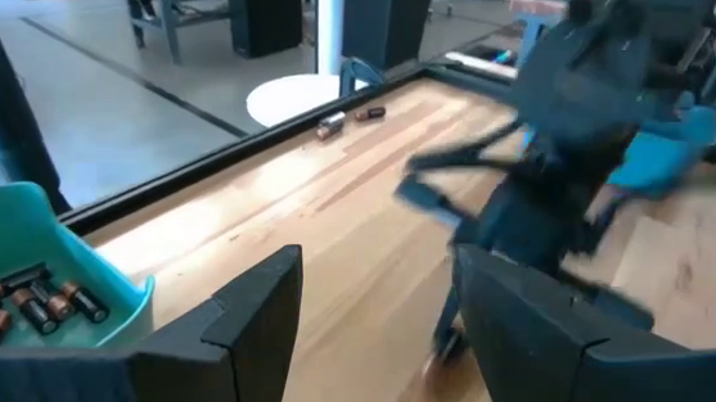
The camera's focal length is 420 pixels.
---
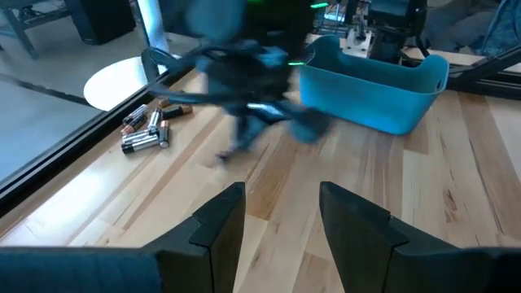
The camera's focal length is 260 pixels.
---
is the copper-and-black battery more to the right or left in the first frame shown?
left
